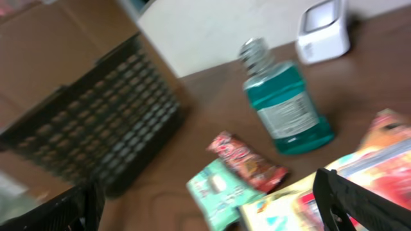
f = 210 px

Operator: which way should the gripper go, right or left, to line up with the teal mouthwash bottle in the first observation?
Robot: Right.
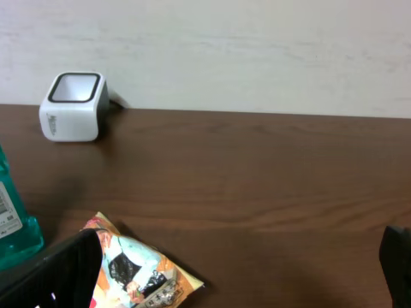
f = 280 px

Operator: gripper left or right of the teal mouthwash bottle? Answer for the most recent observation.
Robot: Right.
